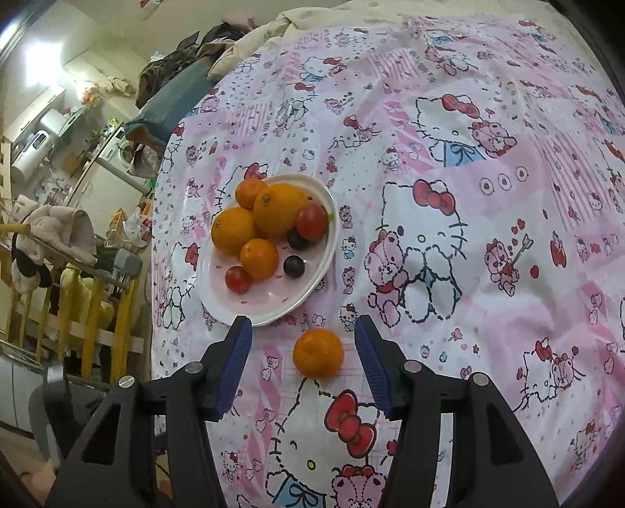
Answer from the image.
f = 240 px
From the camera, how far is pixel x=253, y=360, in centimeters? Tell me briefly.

Pixel x=253, y=360 appears at a camera distance of 23.3 centimeters.

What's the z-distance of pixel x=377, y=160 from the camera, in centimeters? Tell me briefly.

Pixel x=377, y=160 appears at a camera distance of 24.9 centimeters.

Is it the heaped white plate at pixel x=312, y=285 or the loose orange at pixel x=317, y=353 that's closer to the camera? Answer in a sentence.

Comparing the heaped white plate at pixel x=312, y=285 and the loose orange at pixel x=317, y=353, the smaller distance from the camera belongs to the loose orange.

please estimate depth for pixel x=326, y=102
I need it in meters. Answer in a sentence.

Relative to the camera, pixel x=326, y=102 sits at a depth of 0.343 meters.

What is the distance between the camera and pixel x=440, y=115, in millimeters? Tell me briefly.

Pixel x=440, y=115 lies at roughly 225 millimeters from the camera.

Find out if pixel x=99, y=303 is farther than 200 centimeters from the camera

no

